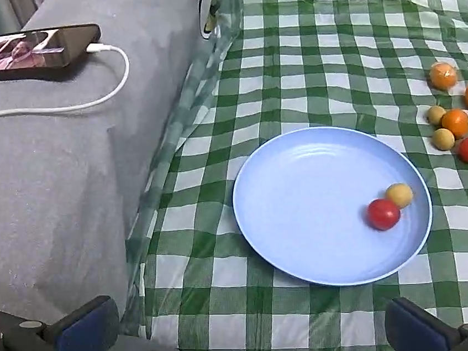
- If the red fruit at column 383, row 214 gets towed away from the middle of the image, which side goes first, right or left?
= right
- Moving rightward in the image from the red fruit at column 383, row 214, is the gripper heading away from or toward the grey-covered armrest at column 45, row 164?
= away from
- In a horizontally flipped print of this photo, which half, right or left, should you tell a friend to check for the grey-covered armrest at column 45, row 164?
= right
